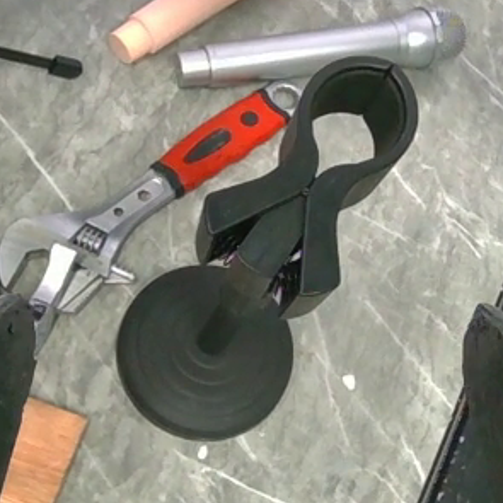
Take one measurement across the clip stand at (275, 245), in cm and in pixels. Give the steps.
True size: about 5.1 cm
Edge pixels: (203, 209), (340, 278)
Apparent size = sqrt((340 - 203)^2 + (278 - 209)^2) = 153 px
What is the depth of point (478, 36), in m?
0.645
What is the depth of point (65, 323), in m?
0.448
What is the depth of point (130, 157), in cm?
50.6
